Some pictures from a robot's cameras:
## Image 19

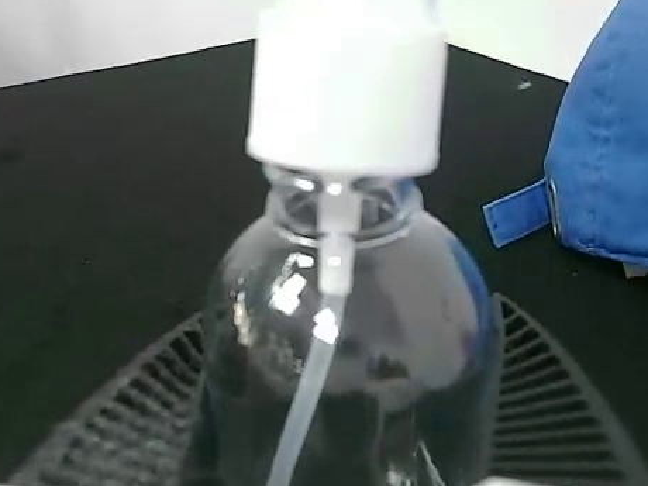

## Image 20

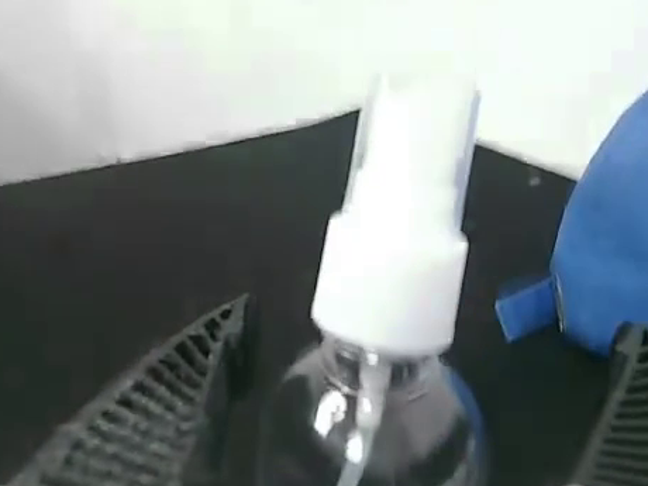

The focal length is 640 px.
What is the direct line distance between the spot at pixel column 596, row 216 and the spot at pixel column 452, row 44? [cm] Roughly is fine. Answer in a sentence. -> The spot at pixel column 596, row 216 and the spot at pixel column 452, row 44 are 24 cm apart.
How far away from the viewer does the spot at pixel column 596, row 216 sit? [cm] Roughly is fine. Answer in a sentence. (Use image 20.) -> Measured from the camera, the spot at pixel column 596, row 216 is 27 cm away.
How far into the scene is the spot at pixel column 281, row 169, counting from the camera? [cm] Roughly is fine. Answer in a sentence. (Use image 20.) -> Measured from the camera, the spot at pixel column 281, row 169 is 39 cm away.
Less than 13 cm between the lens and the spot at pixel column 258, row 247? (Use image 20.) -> no
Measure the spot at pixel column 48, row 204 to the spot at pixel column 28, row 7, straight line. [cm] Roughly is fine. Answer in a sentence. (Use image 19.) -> The spot at pixel column 48, row 204 and the spot at pixel column 28, row 7 sit about 92 cm from each other.
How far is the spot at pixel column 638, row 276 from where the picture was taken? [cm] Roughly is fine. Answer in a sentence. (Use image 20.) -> By my estimate, the spot at pixel column 638, row 276 is 26 cm from the camera.
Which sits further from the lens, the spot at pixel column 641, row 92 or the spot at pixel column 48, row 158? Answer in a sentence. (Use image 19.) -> Comparing the spot at pixel column 48, row 158 with the spot at pixel column 641, row 92, the object at greater depth is the spot at pixel column 48, row 158.
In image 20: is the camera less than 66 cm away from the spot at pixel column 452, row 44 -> yes
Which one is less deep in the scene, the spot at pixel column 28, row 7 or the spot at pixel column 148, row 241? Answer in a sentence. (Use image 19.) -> Of the spot at pixel column 28, row 7 and the spot at pixel column 148, row 241, the one in front from the camera's view is the spot at pixel column 148, row 241.
